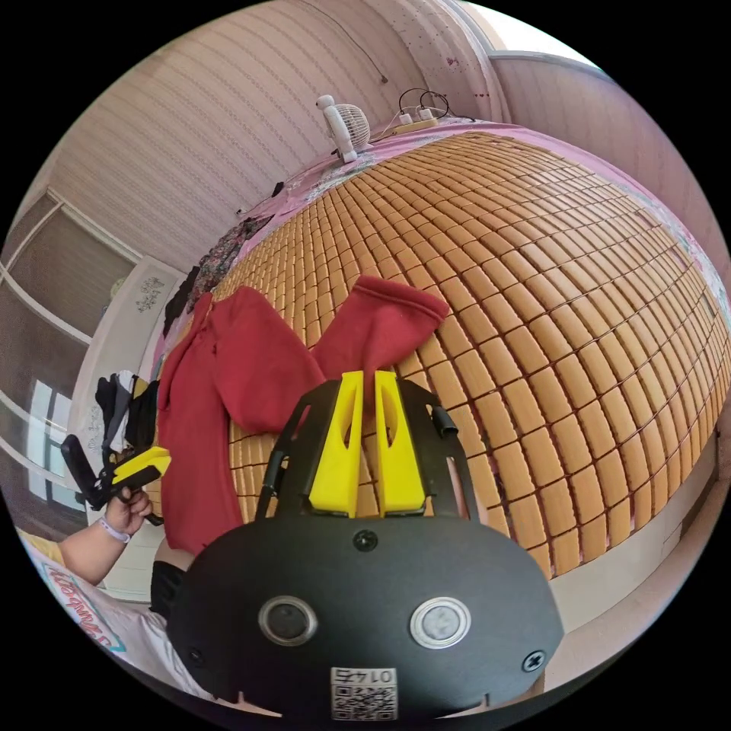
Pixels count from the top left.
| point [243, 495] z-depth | 10.4 inches |
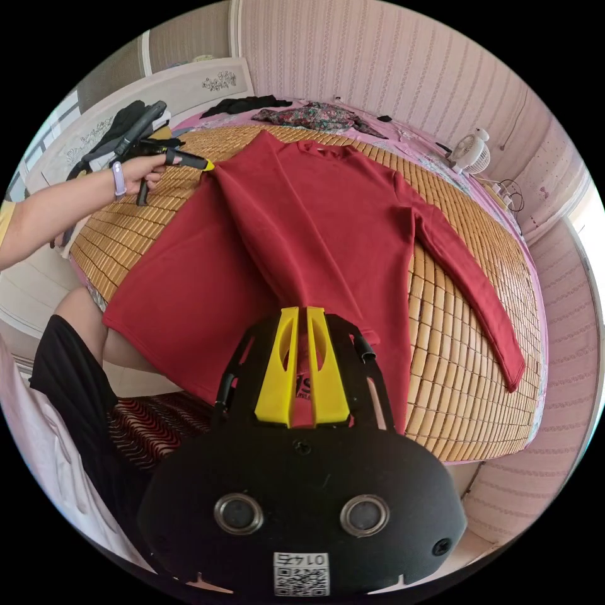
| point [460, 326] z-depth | 10.1 inches |
